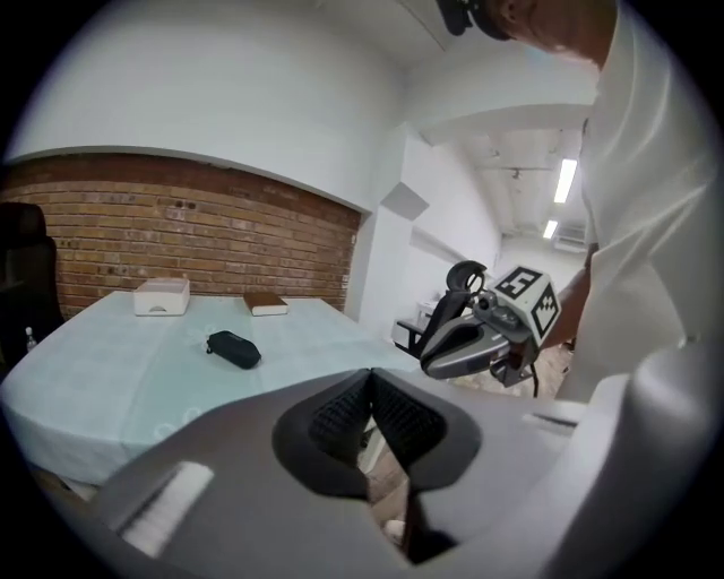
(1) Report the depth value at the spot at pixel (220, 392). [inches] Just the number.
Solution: 9.4
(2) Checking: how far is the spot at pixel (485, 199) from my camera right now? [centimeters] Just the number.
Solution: 266.8
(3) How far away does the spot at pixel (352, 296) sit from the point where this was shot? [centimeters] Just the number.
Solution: 122.4
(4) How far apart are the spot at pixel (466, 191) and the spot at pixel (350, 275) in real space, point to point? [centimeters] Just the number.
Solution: 219.3
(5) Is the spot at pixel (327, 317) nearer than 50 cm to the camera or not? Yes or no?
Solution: no
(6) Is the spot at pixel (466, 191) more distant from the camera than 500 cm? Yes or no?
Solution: no
